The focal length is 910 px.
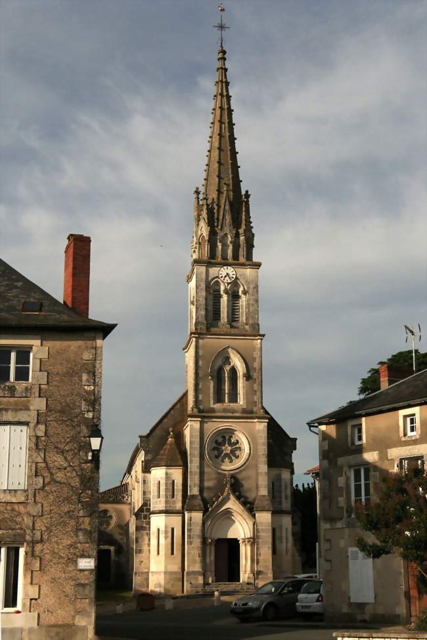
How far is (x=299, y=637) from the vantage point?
24969mm

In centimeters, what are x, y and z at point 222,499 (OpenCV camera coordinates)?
(49, 1000, 5059)

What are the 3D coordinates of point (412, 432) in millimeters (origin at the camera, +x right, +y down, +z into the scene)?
(6590, 3725, 30203)

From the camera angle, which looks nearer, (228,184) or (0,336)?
(0,336)

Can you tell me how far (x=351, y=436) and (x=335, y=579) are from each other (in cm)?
503

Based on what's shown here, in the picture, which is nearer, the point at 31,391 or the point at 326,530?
the point at 31,391

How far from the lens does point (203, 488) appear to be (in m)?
51.1

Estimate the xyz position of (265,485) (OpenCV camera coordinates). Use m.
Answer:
(2.92, 9.37, 51.56)

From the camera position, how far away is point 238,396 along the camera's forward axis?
53.2 meters

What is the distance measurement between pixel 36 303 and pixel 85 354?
2129mm

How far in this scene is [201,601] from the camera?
147 feet

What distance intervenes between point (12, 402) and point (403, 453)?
43.5 feet

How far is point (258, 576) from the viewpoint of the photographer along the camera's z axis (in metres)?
49.6

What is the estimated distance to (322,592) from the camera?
32.5 meters

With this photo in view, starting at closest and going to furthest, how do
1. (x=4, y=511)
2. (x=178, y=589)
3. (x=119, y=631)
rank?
(x=4, y=511)
(x=119, y=631)
(x=178, y=589)

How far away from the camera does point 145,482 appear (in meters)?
54.0

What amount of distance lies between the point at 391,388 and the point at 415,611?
805 cm

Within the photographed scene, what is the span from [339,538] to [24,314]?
1428cm

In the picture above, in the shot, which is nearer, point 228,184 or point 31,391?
point 31,391

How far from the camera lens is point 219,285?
5512 cm

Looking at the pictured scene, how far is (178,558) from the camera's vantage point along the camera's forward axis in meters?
50.4

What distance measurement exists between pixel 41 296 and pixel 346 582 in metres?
14.5

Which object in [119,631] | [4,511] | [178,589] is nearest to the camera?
[4,511]
